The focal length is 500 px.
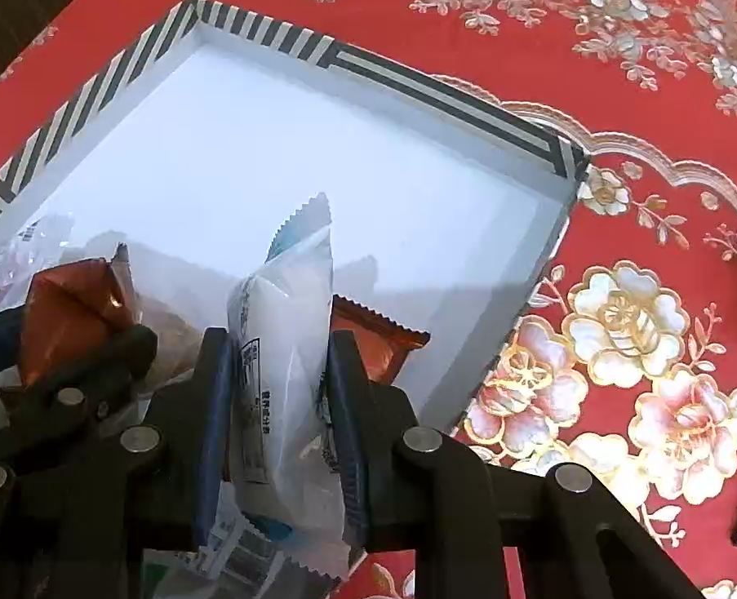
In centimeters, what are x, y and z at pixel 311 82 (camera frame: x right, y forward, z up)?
(-2.7, 23.5, 10.8)

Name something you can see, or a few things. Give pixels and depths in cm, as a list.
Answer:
- red flowered tablecloth (609, 60): 25.2 cm

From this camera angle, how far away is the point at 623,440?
180 millimetres

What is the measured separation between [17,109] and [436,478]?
0.325 metres

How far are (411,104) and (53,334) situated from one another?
0.566 ft

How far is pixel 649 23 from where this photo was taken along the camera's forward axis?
0.876ft

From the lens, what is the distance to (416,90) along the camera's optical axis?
0.673 feet

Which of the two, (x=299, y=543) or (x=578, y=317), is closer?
(x=299, y=543)

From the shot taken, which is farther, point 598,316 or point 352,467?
point 598,316

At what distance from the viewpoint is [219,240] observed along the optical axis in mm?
210

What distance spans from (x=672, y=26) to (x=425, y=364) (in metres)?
0.294

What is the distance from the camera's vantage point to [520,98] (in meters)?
0.240

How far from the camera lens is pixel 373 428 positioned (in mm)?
88

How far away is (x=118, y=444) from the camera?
0.241ft

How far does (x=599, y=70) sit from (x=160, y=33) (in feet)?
0.820

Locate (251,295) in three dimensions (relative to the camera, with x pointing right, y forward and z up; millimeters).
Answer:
(-27, 114, 1)

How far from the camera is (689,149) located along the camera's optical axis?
9.03 inches

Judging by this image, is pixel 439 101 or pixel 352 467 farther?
pixel 439 101
